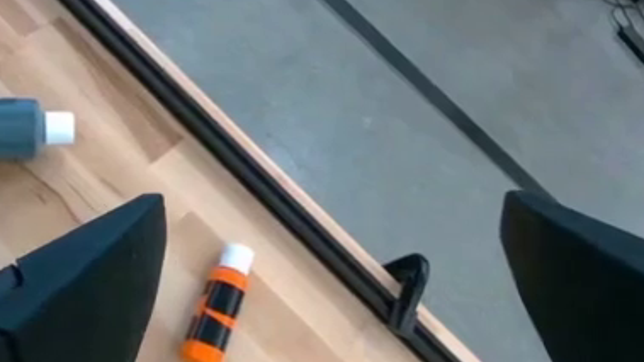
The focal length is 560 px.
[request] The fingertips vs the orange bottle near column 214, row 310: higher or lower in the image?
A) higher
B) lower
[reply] A)
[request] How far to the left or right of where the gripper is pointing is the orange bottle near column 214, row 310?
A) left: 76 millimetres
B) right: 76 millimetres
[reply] A)
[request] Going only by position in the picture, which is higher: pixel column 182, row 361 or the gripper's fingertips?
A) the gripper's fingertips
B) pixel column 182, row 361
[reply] A)
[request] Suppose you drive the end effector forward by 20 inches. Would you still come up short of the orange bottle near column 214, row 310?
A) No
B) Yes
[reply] A)
